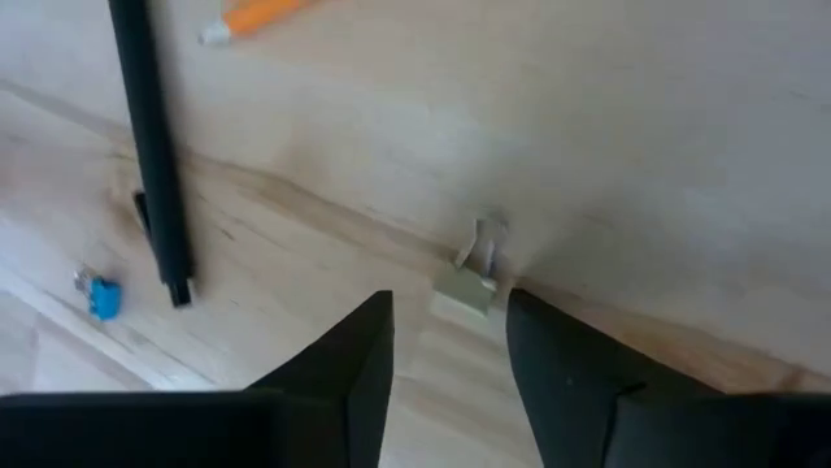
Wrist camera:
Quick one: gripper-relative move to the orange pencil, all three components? Left by 6.8 cm, then up by 7.3 cm, then forward by 4.7 cm.
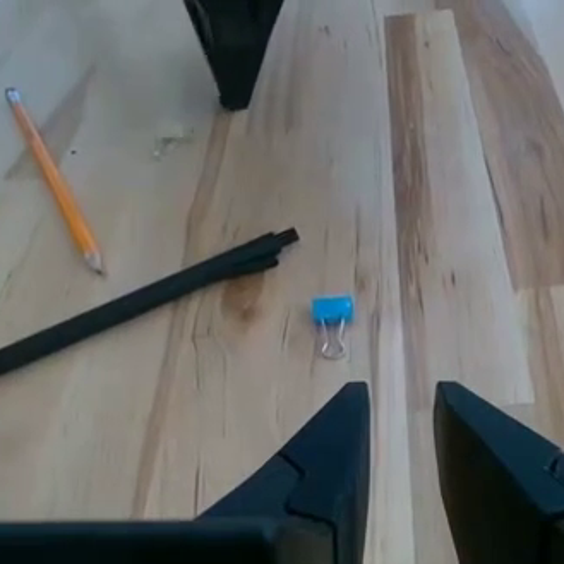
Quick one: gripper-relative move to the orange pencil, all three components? Left by 16.2 cm, then up by 1.4 cm, then forward by 19.3 cm.
